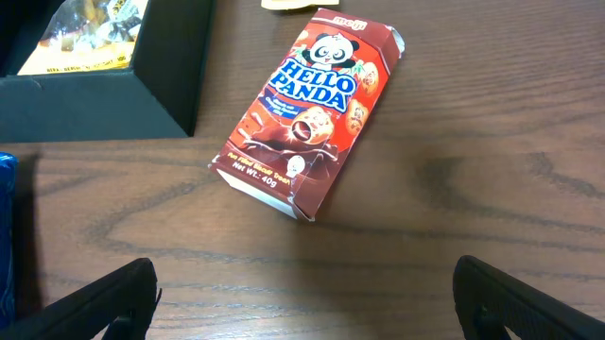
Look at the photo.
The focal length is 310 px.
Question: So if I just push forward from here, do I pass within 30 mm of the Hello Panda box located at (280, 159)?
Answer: Yes

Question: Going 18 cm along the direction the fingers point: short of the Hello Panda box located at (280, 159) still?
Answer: No

